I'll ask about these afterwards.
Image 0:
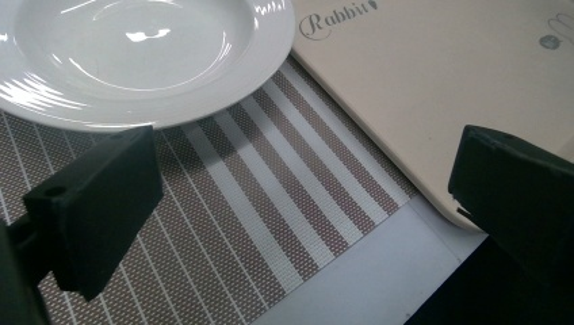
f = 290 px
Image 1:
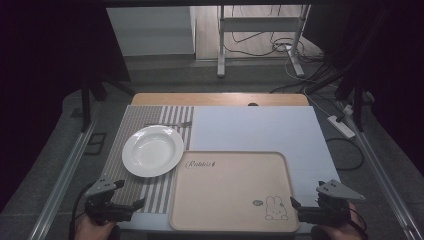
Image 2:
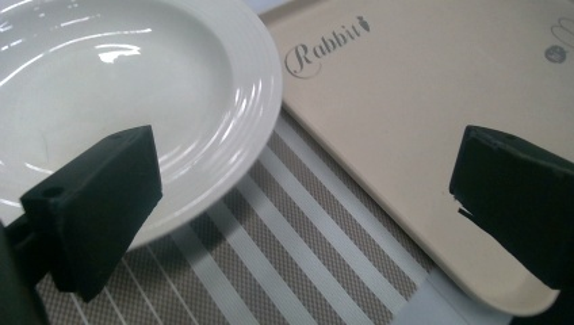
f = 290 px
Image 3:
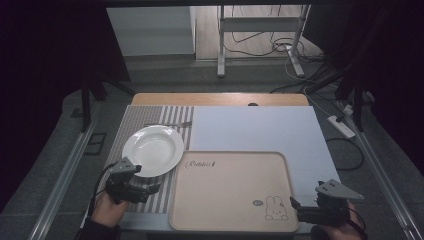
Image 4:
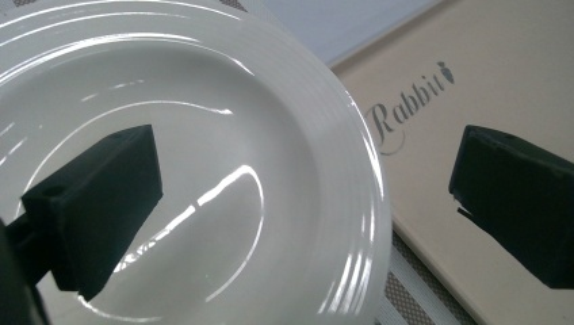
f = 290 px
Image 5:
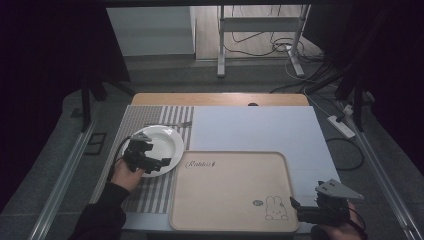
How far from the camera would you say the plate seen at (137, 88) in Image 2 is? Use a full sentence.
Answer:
As far as I can tell, the plate seen at (137, 88) in Image 2 is 7.7in from the camera.
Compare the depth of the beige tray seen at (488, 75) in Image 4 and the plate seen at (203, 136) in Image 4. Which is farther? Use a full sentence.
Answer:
Between the plate seen at (203, 136) in Image 4 and the beige tray seen at (488, 75) in Image 4, the one that lies farther from the camera is the beige tray.
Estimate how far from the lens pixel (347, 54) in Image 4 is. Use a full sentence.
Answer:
Pixel (347, 54) in Image 4 has a depth from the camera of 8.2in.
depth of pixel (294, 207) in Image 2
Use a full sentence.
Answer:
The z-distance from the camera to pixel (294, 207) in Image 2 is 7.0in.
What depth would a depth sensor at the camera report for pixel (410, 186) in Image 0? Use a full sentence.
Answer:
The z-distance from the camera to pixel (410, 186) in Image 0 is 7.9in.
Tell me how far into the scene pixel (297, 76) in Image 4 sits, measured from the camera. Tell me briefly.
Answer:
Measured from the camera, pixel (297, 76) in Image 4 is 6.2in away.
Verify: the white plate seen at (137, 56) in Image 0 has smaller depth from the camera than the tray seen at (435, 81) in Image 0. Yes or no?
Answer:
yes
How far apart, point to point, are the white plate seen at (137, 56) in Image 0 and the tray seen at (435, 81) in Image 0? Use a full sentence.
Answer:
The distance from the white plate seen at (137, 56) in Image 0 to the tray seen at (435, 81) in Image 0 is 9.5in.
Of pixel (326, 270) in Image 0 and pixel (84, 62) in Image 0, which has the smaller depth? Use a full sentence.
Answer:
Looking at pixel (326, 270) in Image 0 and pixel (84, 62) in Image 0, the camera sits closer to pixel (326, 270) in Image 0.
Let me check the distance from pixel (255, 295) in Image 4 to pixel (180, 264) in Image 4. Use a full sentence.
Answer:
Going straight from pixel (255, 295) in Image 4 to pixel (180, 264) in Image 4 covers 1.5in.
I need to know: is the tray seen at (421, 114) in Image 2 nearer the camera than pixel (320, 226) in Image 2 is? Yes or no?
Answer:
no
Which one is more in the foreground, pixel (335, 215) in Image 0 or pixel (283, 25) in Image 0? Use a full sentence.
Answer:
Between pixel (335, 215) in Image 0 and pixel (283, 25) in Image 0, the one more in the foreground is pixel (335, 215) in Image 0.
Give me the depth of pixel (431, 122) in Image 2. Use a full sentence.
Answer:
In camera coordinates, pixel (431, 122) in Image 2 has a depth of 8.7in.
